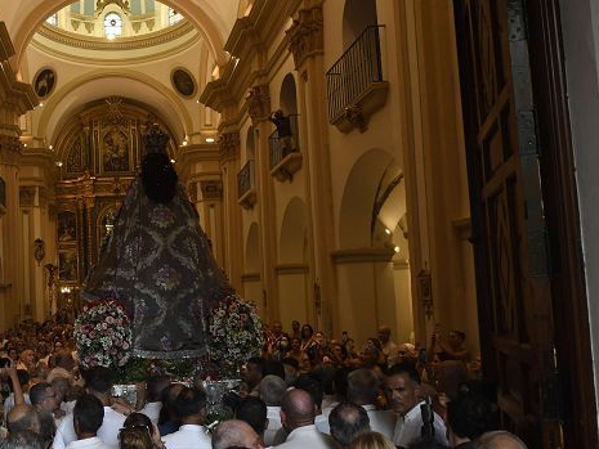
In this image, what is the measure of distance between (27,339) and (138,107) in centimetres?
2073

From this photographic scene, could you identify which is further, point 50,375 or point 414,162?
point 414,162

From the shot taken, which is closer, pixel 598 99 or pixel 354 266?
pixel 598 99

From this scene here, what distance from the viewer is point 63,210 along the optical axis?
35.7 m

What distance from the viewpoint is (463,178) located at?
9699 mm

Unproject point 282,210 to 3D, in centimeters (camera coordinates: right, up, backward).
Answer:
(-38, 29, -1759)

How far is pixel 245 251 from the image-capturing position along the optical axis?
23.3 meters

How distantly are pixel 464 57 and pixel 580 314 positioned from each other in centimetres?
237

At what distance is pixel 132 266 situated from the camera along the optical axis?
25.1 feet

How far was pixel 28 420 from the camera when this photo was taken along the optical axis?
12.2 feet

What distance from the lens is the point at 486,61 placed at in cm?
479

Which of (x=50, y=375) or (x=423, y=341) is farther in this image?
(x=423, y=341)

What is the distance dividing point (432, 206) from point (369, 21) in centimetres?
441

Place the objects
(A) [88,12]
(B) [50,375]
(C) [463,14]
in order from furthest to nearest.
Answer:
(A) [88,12] → (B) [50,375] → (C) [463,14]

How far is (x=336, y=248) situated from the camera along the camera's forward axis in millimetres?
13544

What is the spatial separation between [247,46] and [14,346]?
1015 centimetres

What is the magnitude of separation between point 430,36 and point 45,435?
7.01 m

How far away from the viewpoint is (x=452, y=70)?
31.6ft

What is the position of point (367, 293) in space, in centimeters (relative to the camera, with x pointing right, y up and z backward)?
(103, -110, -1347)

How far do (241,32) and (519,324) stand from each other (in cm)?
1554

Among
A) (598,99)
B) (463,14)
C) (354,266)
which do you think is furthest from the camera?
(354,266)

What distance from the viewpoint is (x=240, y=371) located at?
25.1 ft

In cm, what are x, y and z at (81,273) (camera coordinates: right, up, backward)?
(-960, -216, -3593)
